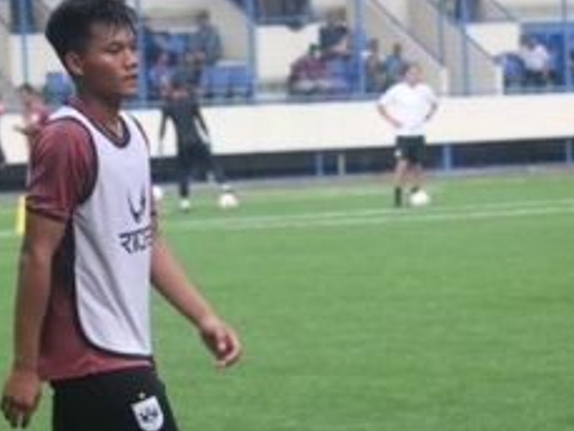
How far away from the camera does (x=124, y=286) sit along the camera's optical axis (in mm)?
7653

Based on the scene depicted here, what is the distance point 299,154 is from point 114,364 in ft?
131

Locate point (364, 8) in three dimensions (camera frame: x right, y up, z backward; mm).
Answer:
(1547, 4119, -50256)

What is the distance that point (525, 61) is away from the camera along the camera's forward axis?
49306 mm

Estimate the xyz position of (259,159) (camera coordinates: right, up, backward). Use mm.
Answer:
(-516, 1056, -47168)

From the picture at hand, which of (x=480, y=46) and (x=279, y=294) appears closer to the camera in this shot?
(x=279, y=294)

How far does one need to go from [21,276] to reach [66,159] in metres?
0.38

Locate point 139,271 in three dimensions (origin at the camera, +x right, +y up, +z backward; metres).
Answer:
(-0.45, -0.17, -7.71)

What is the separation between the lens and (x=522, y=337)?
59.1 ft

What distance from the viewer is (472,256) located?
25.6m

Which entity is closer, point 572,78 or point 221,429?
point 221,429

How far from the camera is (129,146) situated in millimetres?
7703

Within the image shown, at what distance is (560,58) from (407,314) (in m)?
30.6

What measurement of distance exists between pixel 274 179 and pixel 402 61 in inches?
149

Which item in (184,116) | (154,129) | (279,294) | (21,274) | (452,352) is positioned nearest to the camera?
(21,274)

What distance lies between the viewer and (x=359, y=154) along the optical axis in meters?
47.9

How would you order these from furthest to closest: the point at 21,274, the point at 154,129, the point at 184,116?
the point at 154,129 > the point at 184,116 > the point at 21,274

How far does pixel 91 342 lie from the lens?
24.9ft

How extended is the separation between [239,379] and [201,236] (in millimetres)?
14311

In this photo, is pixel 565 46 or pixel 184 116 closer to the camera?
pixel 184 116

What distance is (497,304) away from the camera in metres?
20.5

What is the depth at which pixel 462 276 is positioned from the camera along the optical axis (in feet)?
76.3

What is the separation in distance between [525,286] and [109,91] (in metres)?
14.7
